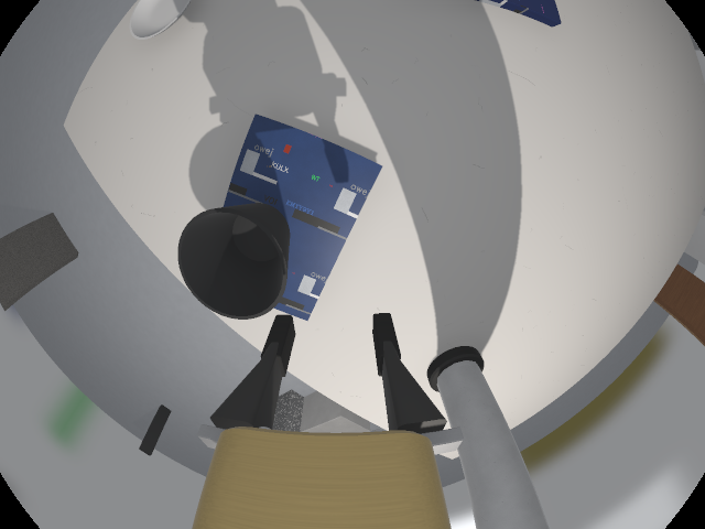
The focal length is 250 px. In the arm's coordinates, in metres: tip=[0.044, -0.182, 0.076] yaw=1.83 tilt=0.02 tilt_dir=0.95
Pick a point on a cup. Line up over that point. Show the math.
Cup: pixel (236, 259)
Spot straight below the gripper: (336, 250)
Error right in the picture ≈ -0.097 m
Error up in the picture ≈ 0.001 m
Picture right, in the arm's axes = (cos(yaw), sin(yaw)) = (cos(1.83), sin(1.83)) = (-0.256, 0.967)
Picture up, in the arm's axes = (-sin(yaw), cos(yaw)) = (-0.967, -0.256)
Move = error right × picture right + error up × picture up = -0.097 × (-0.256, 0.967) + 0.001 × (-0.967, -0.256) = (0.024, -0.094) m
Goal = tip + move = (0.044, -0.182) + (0.024, -0.094) = (0.068, -0.276) m
Distance to move = √(0.024² + (-0.094)²) = 0.097 m
Lined up already (within 0.02 m)? 0.097 ≥ 0.02, so no
